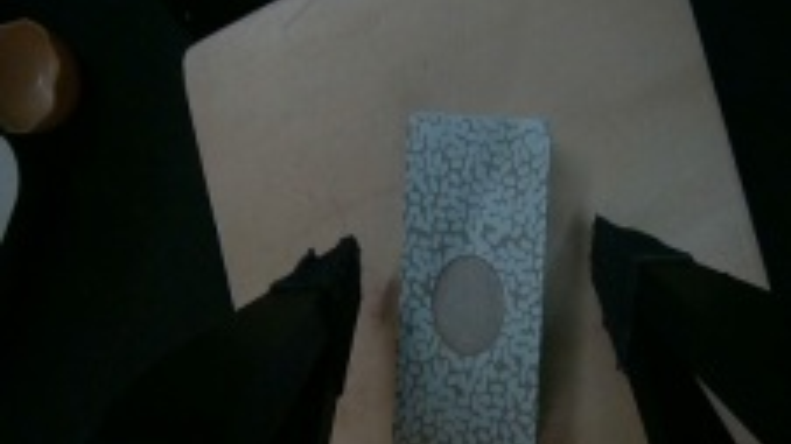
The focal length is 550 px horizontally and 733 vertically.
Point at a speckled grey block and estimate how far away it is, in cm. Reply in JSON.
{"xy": [474, 347], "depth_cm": 12.7}
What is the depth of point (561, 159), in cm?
15.6
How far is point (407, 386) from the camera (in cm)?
12.9
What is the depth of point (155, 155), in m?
0.30
